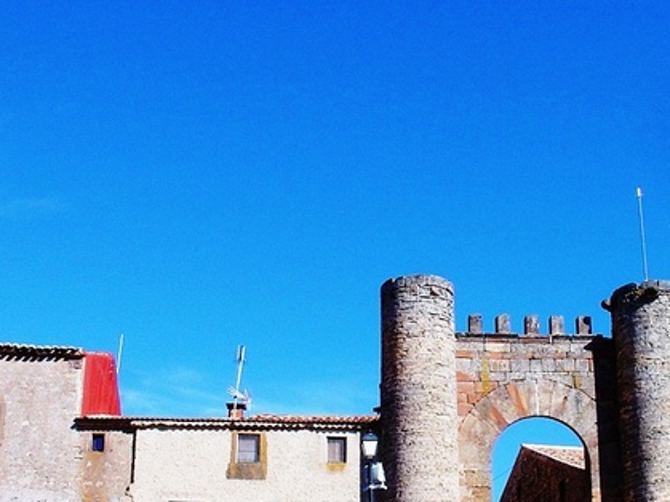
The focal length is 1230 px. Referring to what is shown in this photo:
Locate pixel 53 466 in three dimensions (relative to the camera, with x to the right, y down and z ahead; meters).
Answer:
(-6.83, 5.24, 29.96)

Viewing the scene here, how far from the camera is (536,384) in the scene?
3162cm

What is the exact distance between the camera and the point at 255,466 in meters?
30.3

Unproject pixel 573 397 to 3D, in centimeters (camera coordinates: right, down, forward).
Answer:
(622, 382, 3158)

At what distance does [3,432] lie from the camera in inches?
1191

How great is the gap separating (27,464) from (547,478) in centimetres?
1505

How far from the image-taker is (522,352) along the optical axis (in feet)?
105

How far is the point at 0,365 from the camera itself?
30949mm

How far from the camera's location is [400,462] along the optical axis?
29308 millimetres

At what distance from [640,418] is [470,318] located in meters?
5.16

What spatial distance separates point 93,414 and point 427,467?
8569 mm

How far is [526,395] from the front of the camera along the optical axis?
31.6 m

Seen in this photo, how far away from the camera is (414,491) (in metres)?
28.9

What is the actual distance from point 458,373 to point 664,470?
5.79 meters

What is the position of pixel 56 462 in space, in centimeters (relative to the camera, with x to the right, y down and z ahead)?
(-676, 517, 3001)

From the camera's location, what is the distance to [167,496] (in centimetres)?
2980

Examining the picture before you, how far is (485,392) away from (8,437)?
11.9 meters

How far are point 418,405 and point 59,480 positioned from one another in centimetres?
887
